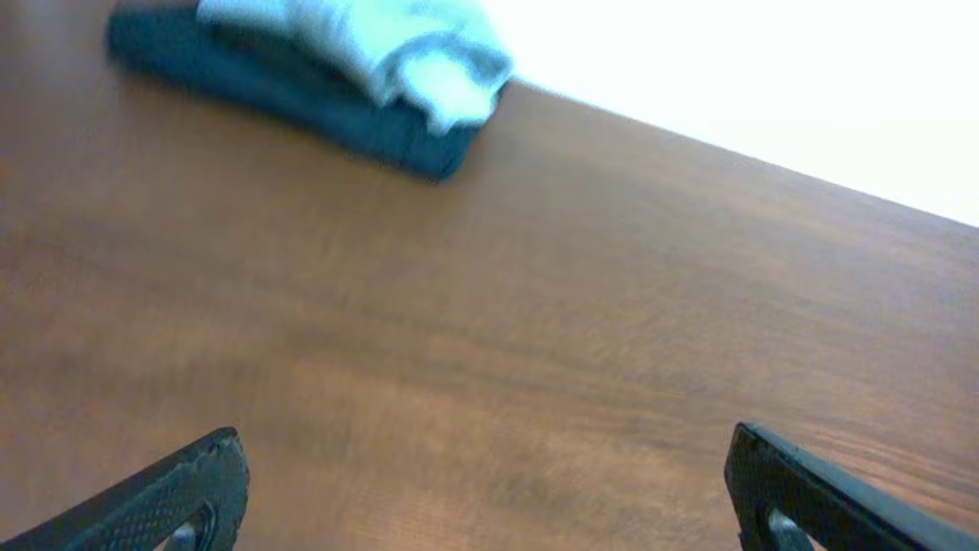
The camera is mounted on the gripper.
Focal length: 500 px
**Question:** Please estimate the fingertips' distance from the light garment near 416,48. Use inches. A rough figure will do. Just the number.
**Answer:** 12

**Question:** What is the separation between the fingertips and the dark blue cloth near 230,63 (inches)? A rough figure will do. Just the number.
**Answer:** 14

